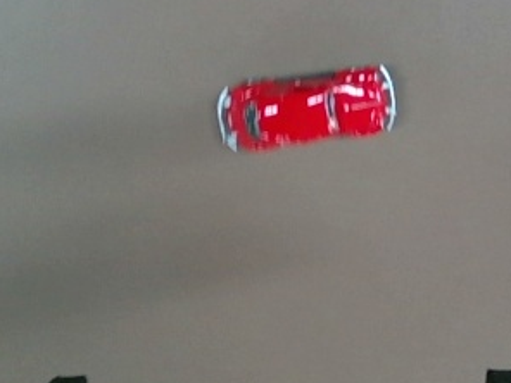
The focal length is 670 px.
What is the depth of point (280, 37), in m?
0.440
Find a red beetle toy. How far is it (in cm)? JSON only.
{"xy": [306, 107], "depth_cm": 42.7}
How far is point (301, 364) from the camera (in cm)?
49.6
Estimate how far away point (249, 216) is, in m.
0.468
